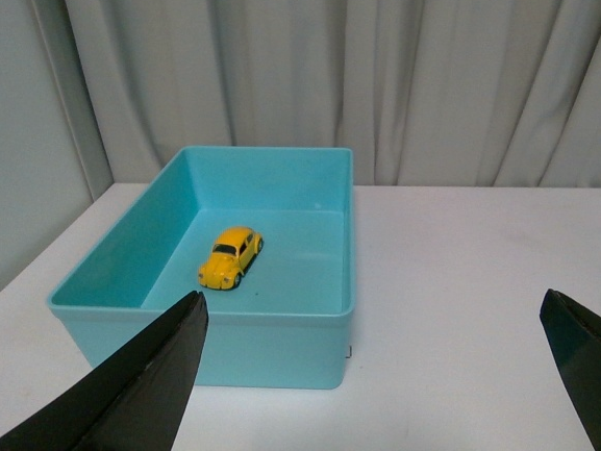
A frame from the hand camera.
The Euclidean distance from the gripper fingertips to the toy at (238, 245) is 38.7 cm.
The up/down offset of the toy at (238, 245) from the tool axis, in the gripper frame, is 20.4 cm down.
